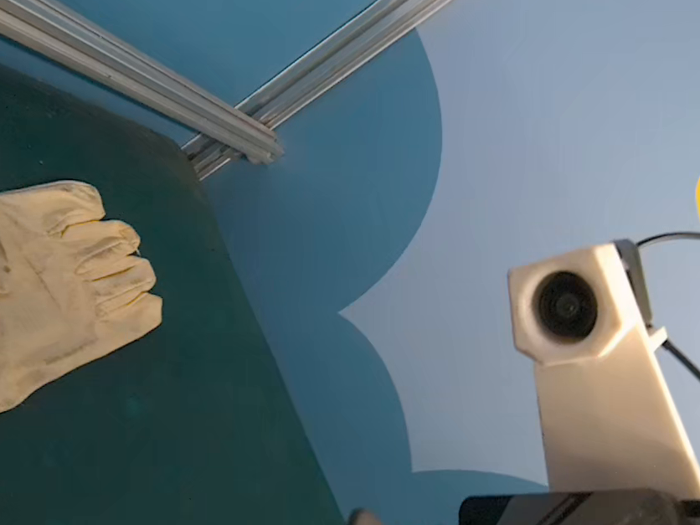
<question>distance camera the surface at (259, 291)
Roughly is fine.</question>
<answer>71 cm.</answer>
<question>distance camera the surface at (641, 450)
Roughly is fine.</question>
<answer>15 cm.</answer>
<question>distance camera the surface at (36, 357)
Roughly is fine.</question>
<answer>40 cm.</answer>
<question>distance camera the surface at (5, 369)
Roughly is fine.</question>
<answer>38 cm.</answer>
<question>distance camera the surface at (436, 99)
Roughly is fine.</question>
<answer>65 cm.</answer>
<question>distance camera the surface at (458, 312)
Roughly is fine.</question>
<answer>62 cm.</answer>
